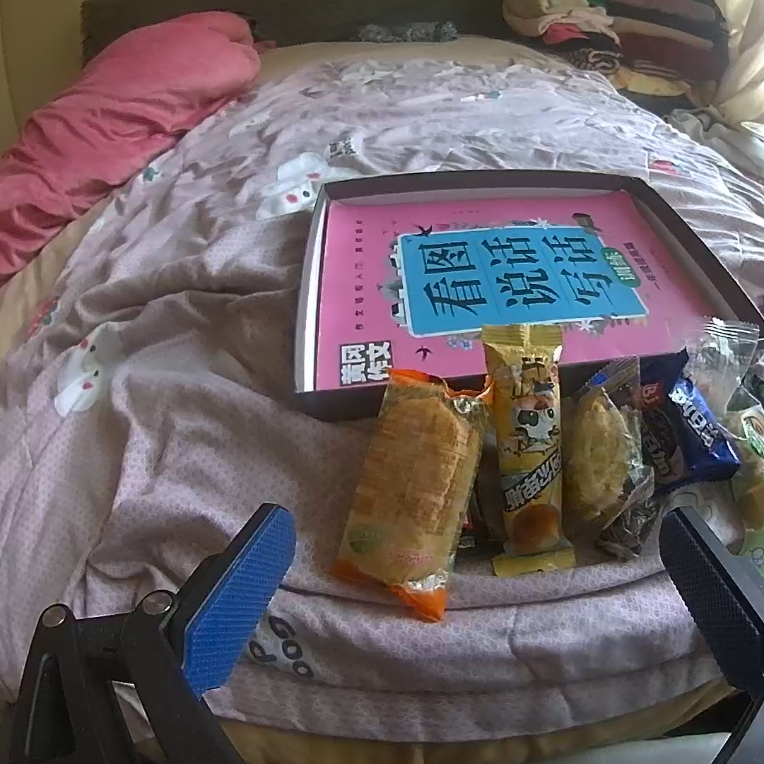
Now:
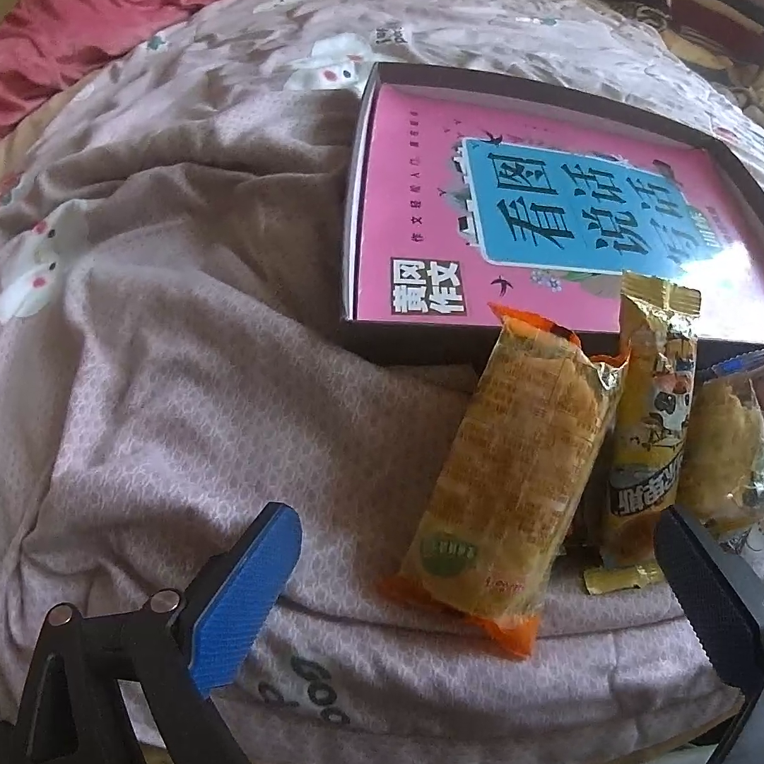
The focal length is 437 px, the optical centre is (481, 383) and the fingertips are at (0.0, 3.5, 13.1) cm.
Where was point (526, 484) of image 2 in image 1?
[410, 485]
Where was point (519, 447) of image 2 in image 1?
[403, 461]
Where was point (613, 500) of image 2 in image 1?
[504, 500]
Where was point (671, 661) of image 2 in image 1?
[572, 631]
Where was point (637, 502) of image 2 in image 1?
[519, 499]
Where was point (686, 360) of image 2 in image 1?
[544, 382]
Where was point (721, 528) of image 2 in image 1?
[608, 515]
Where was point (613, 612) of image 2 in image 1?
[511, 588]
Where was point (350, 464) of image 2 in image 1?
[312, 490]
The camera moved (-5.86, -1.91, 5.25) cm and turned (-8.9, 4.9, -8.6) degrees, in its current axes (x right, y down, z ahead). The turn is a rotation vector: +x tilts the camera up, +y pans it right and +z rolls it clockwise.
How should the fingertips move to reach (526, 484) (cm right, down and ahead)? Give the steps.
Same point in image 1: (410, 485)
Lens distortion: small
With the camera's turn undone = (410, 485) rotated by (8.9, -4.9, 8.6) degrees = (364, 402)
Disparity in x = 364 - 526 = -162 px
Pixels from centre = 364 - 481 = -117 px
Depth = (focal length · move right - pixels from centre · move ahead) / disparity = (437 · (-5.86) - (-117) · 5.25) / (-162) = (-2560.82 - (-614.25)) / (-162) = -1946.57 / (-162) = 12.0 cm
Right of the camera = (x - centre x) · depth / focal length = (526 - 481) · 12.0 / 437 = 1.2 cm
Down from the camera = (y - centre y) · depth / focal length = (484 - 383) · 12.0 / 437 = 2.8 cm
From the fingertips = (right, down, depth) - fingertips = (1.2, 2.8, 12.0) - (0.0, 3.5, 13.1) = (1.2, -0.7, -1.1) cm
Between the fingers? yes
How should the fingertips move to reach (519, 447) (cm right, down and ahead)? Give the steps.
Same point in image 1: (403, 461)
Lens distortion: small
With the camera's turn undone = (403, 461) rotated by (8.9, -4.9, 8.6) degrees = (359, 378)
Disparity in x = 359 - 519 = -160 px
Pixels from centre = 359 - 481 = -122 px
Depth = (focal length · move right - pixels from centre · move ahead) / disparity = (437 · (-5.86) - (-122) · 5.25) / (-160) = (-2560.82 - (-640.5)) / (-160) = -1920.32 / (-160) = 12.0 cm
Right of the camera = (x - centre x) · depth / focal length = (519 - 481) · 12.0 / 437 = 1.0 cm
Down from the camera = (y - centre y) · depth / focal length = (447 - 383) · 12.0 / 437 = 1.8 cm
From the fingertips = (right, down, depth) - fingertips = (1.0, 1.8, 12.0) - (0.0, 3.5, 13.1) = (1.0, -1.7, -1.1) cm
Between the fingers? no
